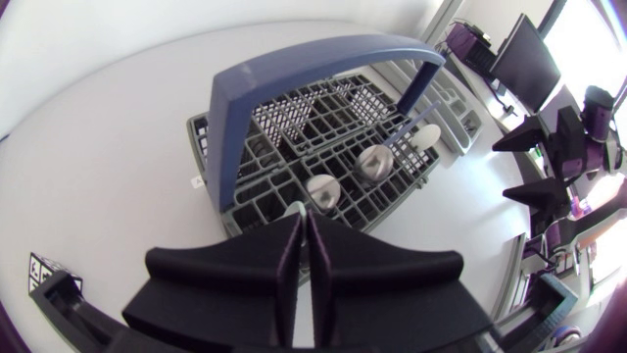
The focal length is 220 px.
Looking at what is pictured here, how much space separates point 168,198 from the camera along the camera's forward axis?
233mm

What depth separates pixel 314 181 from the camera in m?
0.154

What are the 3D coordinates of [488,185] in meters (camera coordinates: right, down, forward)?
(0.468, 0.065, 0.420)

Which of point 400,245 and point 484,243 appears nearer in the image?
point 400,245

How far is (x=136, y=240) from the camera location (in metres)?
0.192

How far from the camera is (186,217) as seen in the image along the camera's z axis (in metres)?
0.228

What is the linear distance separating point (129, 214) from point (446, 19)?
1124 millimetres

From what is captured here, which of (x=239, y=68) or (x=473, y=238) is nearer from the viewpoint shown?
(x=239, y=68)

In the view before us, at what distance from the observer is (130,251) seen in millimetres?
183

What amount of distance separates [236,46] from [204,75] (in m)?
0.128

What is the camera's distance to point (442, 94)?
0.512 meters

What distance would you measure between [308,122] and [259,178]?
0.074 m

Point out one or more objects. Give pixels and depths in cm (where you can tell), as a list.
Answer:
- pale green utensil [293, 208]
- basket [323, 117]: 20.0 cm

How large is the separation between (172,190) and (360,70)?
0.474 metres

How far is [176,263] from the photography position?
0.125 feet

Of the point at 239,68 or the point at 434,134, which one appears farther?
the point at 434,134

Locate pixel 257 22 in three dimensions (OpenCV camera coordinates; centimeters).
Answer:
(-13.3, -38.8, 52.9)

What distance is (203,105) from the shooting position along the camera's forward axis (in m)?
0.322
